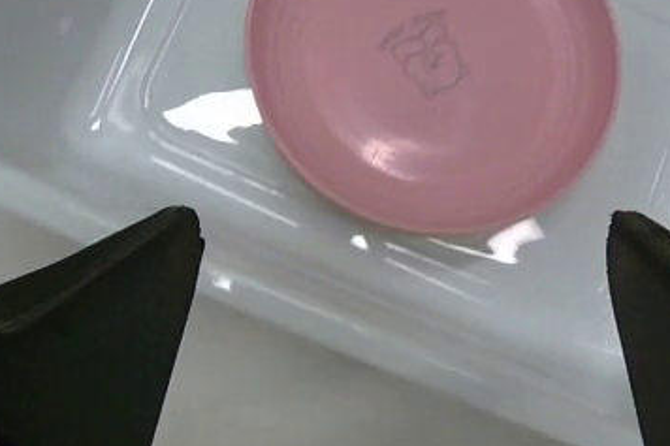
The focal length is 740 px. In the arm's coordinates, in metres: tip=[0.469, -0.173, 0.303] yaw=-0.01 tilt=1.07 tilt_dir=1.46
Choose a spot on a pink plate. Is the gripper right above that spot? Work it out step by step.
Pink plate: pixel (433, 57)
Going straight down, the gripper lands at: (335, 260)
Gap right in the picture ≈ 0.050 m
Gap up in the picture ≈ 0.110 m
Picture right, in the arm's axes = (cos(yaw), sin(yaw)) = (cos(-0.01), sin(-0.01)) = (1.000, -0.010)
Picture up, in the arm's axes = (-sin(yaw), cos(yaw)) = (0.010, 1.000)
Move = gap right · picture right + gap up · picture up = 0.050 · (1.000, -0.010) + 0.110 · (0.010, 1.000) = (0.051, 0.110) m
Goal = tip + move = (0.469, -0.173) + (0.051, 0.110) = (0.520, -0.063) m
Length of the move = √(0.051² + 0.110²) = 0.121 m
Lined up (within 0.02 m)? 0.121 ≥ 0.02, so no
